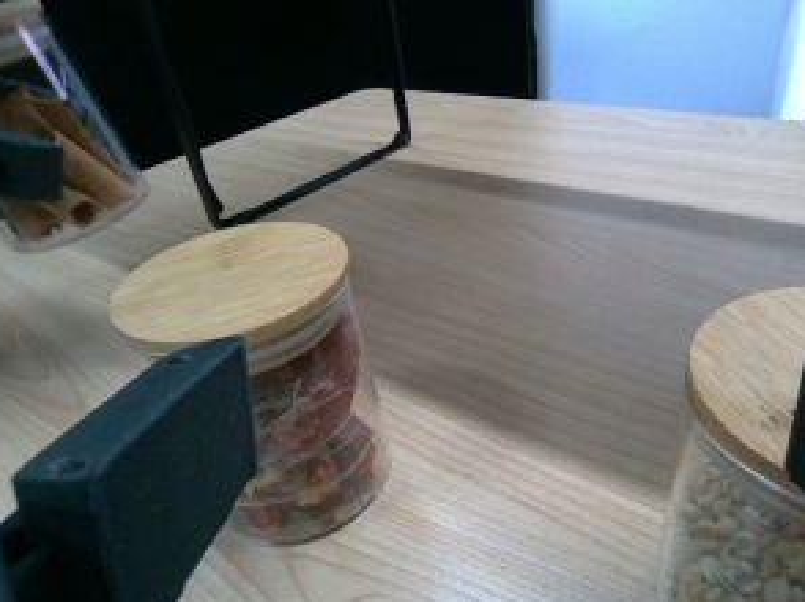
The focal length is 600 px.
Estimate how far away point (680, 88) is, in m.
1.725
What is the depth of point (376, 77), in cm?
155.8
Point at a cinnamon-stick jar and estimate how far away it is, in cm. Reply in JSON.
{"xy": [253, 280], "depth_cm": 16.6}
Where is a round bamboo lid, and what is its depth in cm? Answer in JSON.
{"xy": [748, 348], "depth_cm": 12.3}
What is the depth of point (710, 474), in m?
0.115
